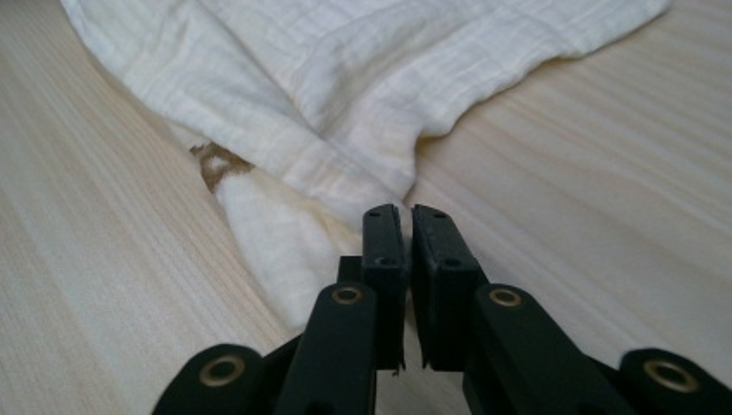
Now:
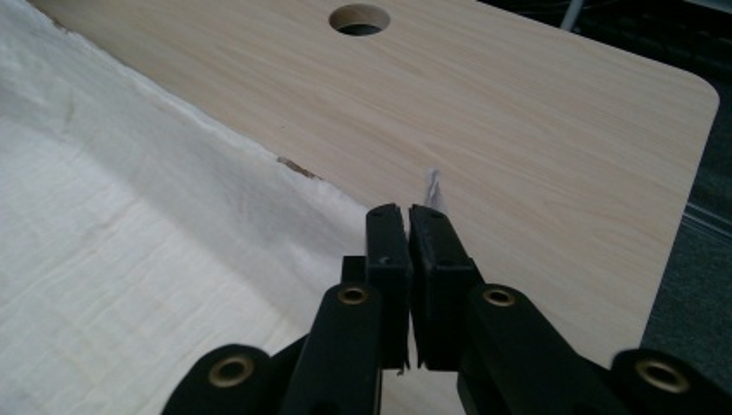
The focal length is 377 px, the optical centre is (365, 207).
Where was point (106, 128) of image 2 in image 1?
out of view
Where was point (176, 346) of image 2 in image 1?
[437, 60]
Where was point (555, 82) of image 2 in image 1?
out of view
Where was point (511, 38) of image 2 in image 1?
out of view
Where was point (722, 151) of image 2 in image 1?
out of view
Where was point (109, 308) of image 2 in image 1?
[360, 30]
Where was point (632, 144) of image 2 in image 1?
out of view
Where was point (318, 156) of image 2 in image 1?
out of view
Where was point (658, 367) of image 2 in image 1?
on the gripper
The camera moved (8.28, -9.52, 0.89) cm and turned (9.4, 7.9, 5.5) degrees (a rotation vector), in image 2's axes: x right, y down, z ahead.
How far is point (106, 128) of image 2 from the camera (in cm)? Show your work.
Match in image 1: out of view, so can't triangulate
Depth by eye ≈ 22.3 cm
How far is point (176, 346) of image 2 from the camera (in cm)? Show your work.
Match in image 1: (437, 60)
Lens distortion: small
Corrected for the turn = (437, 60) rotated by (-9.4, -7.9, -5.5) degrees = (371, 126)
Parallax in y = 126 - 346 = -220 px
Pixels from centre = 126 - 207 = -81 px
Depth = (focal length * move down - pixels from centre * move ahead) / parallax = (377 * (-9.52) - (-81) * 0.89) / (-220) = (-3589.04 - (-72.09)) / (-220) = -3516.95 / (-220) = 16.0 cm
